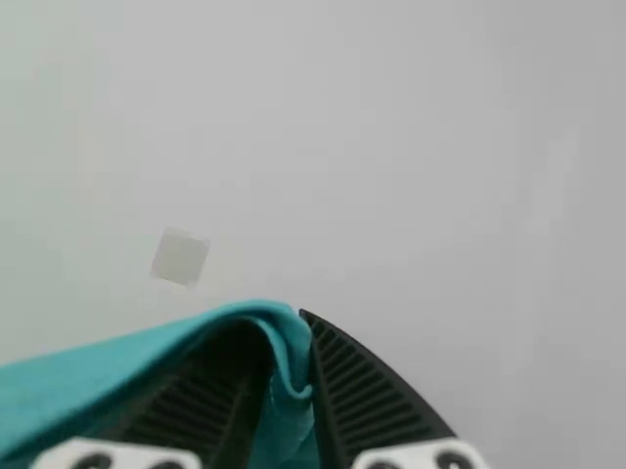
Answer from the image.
Input: What's the range from the camera to pixel (58, 20)? No need to be exact.
Output: ~55cm
Input: Report the depth value at pixel (501, 362). No need to be exact.
Output: ~60cm
Input: Estimate depth: pixel (101, 225). No need to be exact.
Output: ~53cm
Input: Estimate depth: pixel (517, 319). No need to be exact.
Output: ~60cm
Input: What's the 3D distance pixel (70, 60) to pixel (517, 319)? No need to be exact.
Output: ~67cm
Input: How far off is pixel (534, 278) from whoever took this picture? No need to be exact.
Output: ~61cm
Input: Report the point-to-point distance between pixel (101, 225) and pixel (58, 20). No need to be exact.
Output: ~27cm
